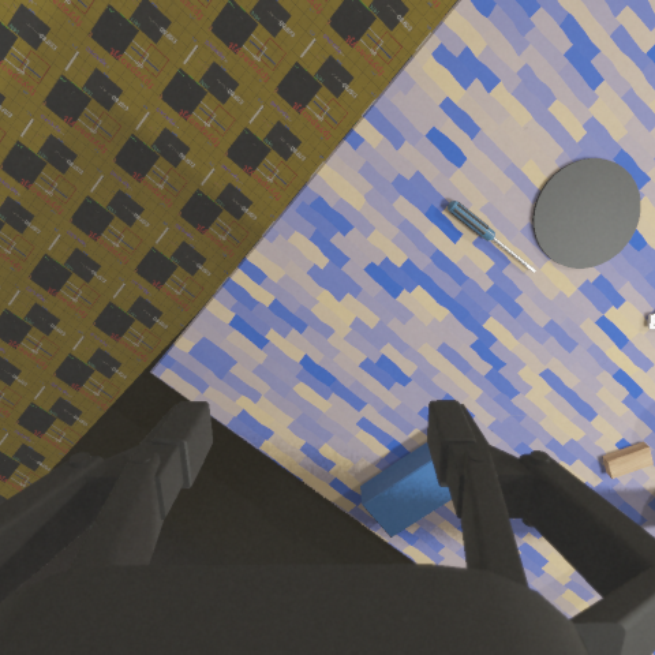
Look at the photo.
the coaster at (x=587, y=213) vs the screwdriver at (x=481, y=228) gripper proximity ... The screwdriver.
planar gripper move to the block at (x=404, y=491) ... 0.061 m to the right, 0.228 m down.
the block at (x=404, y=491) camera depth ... 0.489 m.
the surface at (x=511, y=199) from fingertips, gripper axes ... 0.151 m to the right, 0.044 m up, 0.314 m forward.
